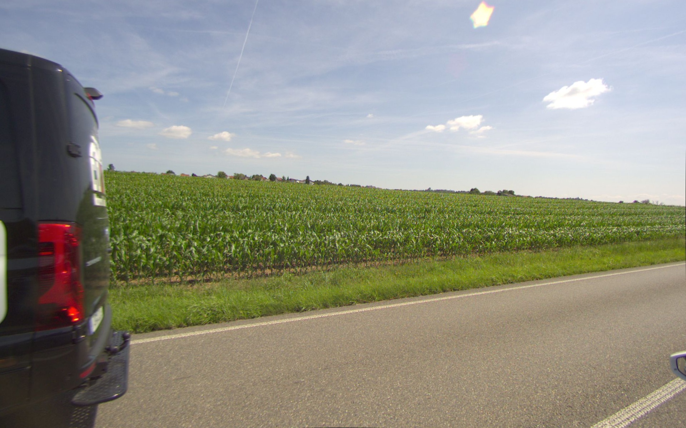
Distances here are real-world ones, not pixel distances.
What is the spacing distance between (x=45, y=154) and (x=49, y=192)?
0.20m

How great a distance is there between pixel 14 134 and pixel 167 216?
828 mm

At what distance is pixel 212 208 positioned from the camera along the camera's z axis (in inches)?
92.5

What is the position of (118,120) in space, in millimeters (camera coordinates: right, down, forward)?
(-1371, -559, 2120)

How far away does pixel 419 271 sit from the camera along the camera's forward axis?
382 inches

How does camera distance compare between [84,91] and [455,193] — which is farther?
[455,193]

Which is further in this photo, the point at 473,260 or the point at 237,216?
the point at 473,260

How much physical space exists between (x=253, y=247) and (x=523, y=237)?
47.5ft

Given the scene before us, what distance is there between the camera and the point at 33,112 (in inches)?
73.2

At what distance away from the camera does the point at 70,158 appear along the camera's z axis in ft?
6.31

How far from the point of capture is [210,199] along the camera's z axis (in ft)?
7.61

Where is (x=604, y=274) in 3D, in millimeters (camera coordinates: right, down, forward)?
(6960, 1506, 9482)

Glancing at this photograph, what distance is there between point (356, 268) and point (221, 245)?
7243 millimetres

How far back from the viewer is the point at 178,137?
2234 millimetres

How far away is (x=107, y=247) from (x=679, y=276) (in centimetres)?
1271

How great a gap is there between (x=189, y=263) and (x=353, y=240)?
888 centimetres

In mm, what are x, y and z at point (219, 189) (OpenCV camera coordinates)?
(-850, -178, 2367)

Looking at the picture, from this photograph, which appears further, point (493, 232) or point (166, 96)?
point (493, 232)

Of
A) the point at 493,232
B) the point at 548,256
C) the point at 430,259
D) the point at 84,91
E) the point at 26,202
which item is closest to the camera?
the point at 26,202

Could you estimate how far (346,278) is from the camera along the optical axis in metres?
8.52

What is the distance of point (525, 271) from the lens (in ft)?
30.0

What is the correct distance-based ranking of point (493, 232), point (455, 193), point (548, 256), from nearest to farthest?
point (548, 256), point (493, 232), point (455, 193)

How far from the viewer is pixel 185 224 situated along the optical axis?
7.41 feet
